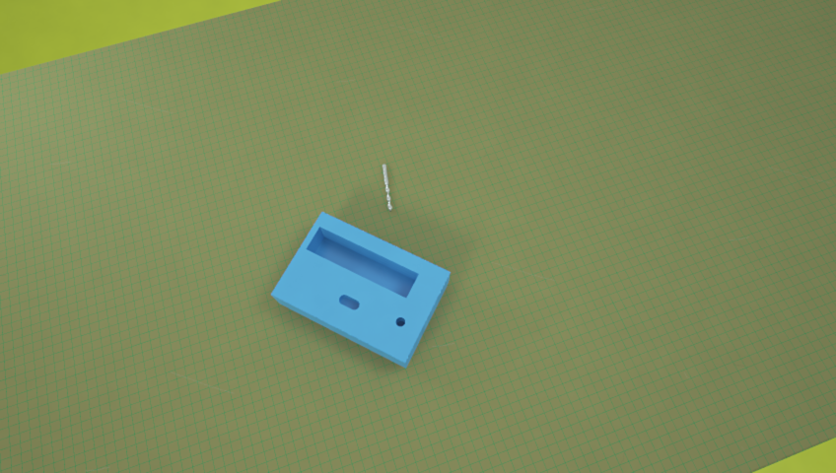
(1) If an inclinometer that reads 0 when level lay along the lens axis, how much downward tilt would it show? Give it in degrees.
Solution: About 69 degrees.
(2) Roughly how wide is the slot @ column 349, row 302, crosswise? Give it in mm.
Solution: About 10 millimetres.
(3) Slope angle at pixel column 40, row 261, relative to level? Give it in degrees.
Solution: About 0 degrees.
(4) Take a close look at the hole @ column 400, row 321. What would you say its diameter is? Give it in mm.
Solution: About 9 millimetres.
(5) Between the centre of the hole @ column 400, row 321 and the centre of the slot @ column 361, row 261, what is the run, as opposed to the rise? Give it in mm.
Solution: About 70 millimetres.
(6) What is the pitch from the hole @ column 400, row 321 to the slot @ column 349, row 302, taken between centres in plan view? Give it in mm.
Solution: About 51 millimetres.
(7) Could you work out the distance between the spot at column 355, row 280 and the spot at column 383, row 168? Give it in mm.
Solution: About 143 millimetres.
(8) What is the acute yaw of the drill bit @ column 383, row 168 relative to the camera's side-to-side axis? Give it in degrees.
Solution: About 82 degrees.
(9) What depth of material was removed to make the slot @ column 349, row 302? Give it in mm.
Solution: About 11 millimetres.
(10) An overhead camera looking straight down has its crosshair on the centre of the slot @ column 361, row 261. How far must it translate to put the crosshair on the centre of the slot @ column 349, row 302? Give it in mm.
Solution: About 41 millimetres.
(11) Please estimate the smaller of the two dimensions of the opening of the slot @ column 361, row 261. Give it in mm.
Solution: About 26 millimetres.
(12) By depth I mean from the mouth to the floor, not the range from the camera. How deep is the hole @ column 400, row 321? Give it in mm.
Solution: About 17 millimetres.
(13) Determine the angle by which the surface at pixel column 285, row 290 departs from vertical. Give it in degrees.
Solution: About 90 degrees.
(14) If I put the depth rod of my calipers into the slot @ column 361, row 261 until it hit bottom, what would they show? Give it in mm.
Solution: About 28 millimetres.
